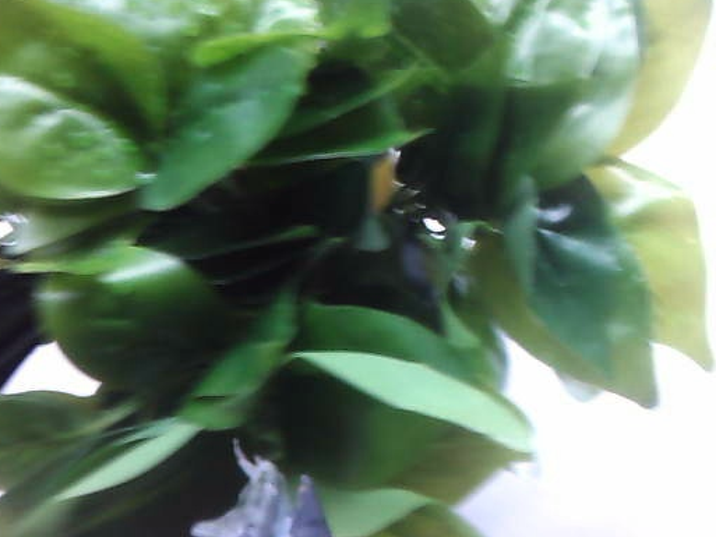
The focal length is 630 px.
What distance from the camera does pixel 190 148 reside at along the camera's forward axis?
15.1 cm

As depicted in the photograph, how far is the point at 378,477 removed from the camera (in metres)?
0.142

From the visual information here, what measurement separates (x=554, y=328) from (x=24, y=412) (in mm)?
144

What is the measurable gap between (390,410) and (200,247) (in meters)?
0.067

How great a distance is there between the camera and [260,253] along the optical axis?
16.1cm

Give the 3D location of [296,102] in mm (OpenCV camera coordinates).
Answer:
(-14, -38, 142)

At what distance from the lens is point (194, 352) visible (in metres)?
0.173

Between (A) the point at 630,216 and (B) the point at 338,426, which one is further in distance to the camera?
(A) the point at 630,216

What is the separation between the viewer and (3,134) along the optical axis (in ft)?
0.507

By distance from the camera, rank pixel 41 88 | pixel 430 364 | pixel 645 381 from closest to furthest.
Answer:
pixel 430 364
pixel 41 88
pixel 645 381

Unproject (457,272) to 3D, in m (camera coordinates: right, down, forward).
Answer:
(0.027, 0.001, 0.174)

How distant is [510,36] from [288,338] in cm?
11.0

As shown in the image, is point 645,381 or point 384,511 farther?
point 645,381

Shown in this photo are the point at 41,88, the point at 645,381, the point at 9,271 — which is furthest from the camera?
the point at 9,271

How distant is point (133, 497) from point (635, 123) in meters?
0.171

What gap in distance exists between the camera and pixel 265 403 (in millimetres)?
150

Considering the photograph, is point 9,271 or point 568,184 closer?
point 568,184

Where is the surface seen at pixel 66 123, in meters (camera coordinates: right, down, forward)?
(-0.074, -0.037, 0.159)

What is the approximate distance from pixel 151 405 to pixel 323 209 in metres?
0.074

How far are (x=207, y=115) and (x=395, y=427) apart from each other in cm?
8.5

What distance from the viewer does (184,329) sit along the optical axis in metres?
0.169

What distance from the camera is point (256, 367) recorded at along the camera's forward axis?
0.433 feet

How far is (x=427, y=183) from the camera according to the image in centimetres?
19.2
